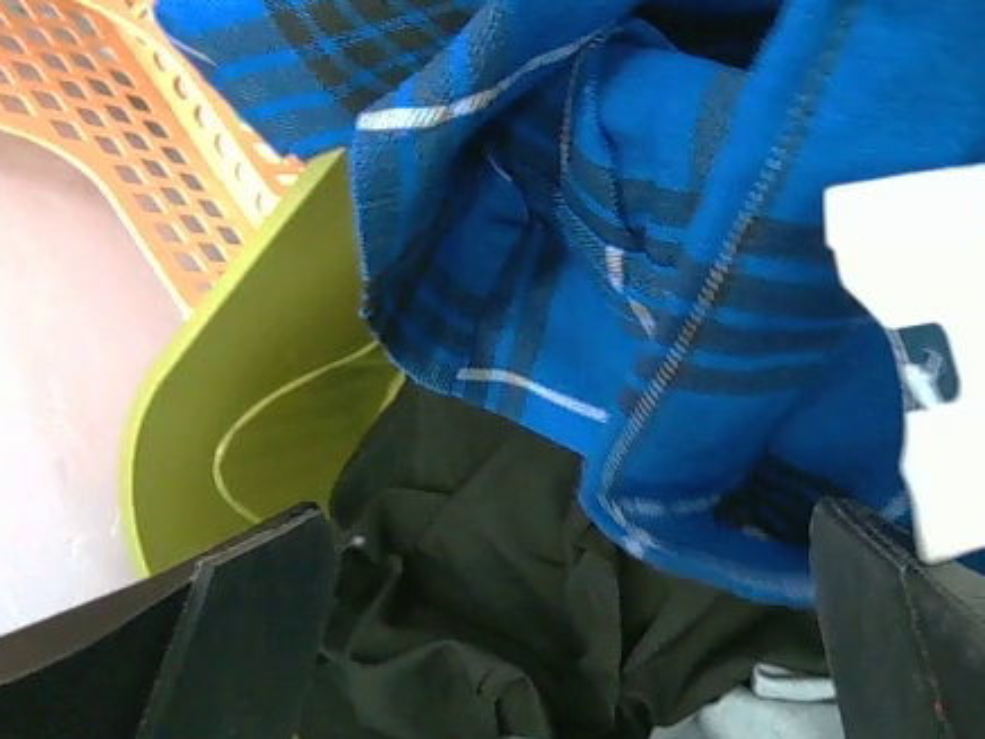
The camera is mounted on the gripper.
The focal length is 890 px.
Which is closer to the end-of-arm tool, the blue plaid shirt at x=597, y=75 or the black garment at x=493, y=618?
The blue plaid shirt
